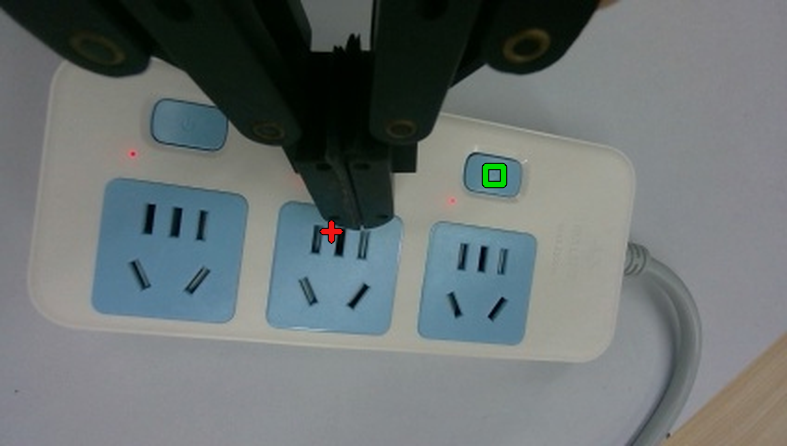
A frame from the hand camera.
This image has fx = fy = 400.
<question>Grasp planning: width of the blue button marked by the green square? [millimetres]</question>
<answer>About 11 millimetres across.</answer>
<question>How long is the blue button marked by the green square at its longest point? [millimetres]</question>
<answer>That's around 18 millimetres.</answer>
